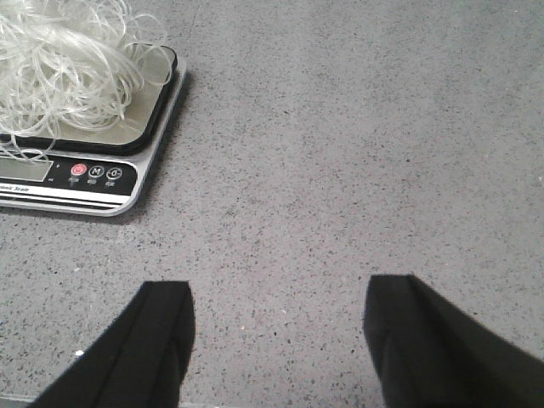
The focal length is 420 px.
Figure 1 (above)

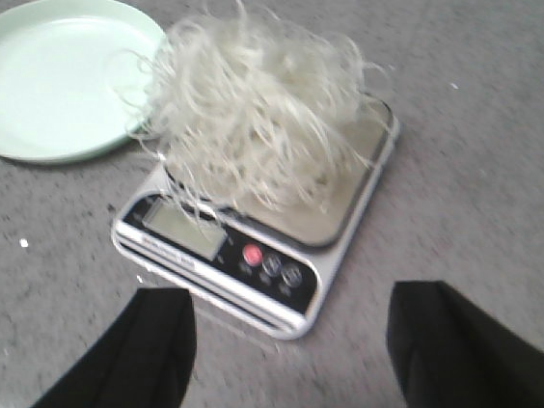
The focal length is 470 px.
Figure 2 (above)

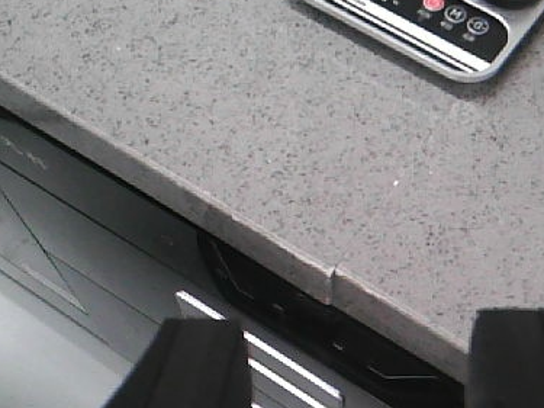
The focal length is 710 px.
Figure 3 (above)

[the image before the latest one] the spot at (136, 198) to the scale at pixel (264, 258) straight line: 101 millimeters
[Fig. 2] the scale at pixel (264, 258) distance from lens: 319 millimeters
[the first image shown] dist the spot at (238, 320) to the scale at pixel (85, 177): 166 millimeters
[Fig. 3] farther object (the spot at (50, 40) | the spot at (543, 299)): The spot at (50, 40)
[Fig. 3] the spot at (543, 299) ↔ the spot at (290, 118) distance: 158 millimeters
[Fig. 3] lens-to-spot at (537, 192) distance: 355 millimeters
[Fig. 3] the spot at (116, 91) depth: 397 millimeters
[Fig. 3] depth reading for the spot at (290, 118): 384 millimeters
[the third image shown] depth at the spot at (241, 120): 385 millimeters
